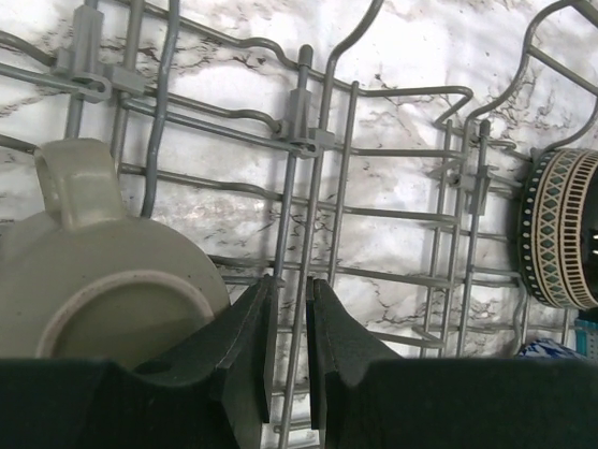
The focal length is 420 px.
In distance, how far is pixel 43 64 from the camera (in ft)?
0.45

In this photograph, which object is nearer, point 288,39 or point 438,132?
point 288,39

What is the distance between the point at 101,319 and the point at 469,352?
24.0cm

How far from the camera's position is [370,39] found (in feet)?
0.70

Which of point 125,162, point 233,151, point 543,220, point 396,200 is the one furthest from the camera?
point 543,220

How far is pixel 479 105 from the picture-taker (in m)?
0.26

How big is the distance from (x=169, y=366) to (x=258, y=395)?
0.090 feet

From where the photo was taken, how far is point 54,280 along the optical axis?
0.09 m

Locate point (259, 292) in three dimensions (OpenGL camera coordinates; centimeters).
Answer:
(-1.2, -2.0, -12.4)

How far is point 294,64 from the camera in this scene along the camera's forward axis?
18.8cm

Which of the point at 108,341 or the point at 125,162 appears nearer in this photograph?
the point at 108,341

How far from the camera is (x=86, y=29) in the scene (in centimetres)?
13.3

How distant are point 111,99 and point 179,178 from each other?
36 mm

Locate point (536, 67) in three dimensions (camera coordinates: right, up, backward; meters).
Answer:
(0.167, 0.111, -0.292)

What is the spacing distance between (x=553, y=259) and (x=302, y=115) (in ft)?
0.60

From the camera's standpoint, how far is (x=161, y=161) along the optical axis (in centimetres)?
16.2

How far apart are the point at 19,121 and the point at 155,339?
3.63 inches

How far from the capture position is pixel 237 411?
0.07 meters

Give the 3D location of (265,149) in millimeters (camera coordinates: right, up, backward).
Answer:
(-14, 32, -185)

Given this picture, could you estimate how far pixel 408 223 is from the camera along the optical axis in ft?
0.76

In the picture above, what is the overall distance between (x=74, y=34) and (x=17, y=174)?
4.8 centimetres

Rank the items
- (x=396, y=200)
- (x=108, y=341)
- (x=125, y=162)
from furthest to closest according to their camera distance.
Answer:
(x=396, y=200) → (x=125, y=162) → (x=108, y=341)

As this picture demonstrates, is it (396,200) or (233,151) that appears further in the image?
(396,200)
